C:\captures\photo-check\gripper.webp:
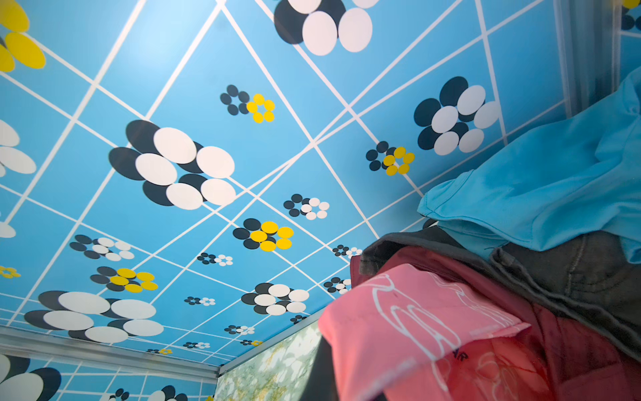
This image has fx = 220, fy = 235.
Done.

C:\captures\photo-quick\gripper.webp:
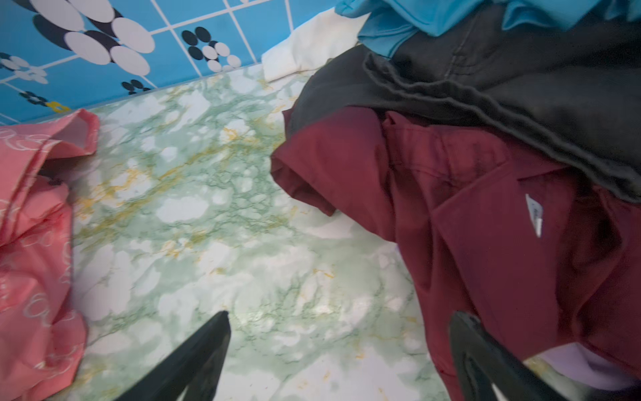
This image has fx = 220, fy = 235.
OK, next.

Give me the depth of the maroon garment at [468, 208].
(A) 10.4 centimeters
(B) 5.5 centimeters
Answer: (A) 10.4 centimeters
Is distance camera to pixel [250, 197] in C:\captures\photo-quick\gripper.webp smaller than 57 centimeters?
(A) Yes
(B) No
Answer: (A) Yes
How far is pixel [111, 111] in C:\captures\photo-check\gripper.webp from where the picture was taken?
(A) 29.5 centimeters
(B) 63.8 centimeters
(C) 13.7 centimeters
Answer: (A) 29.5 centimeters
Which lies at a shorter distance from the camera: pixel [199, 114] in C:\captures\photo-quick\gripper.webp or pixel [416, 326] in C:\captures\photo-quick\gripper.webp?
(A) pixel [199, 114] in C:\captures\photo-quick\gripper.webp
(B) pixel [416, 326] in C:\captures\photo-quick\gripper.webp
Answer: (B) pixel [416, 326] in C:\captures\photo-quick\gripper.webp
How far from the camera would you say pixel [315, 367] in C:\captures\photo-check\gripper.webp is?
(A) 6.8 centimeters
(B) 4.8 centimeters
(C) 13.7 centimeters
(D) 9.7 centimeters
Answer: (A) 6.8 centimeters
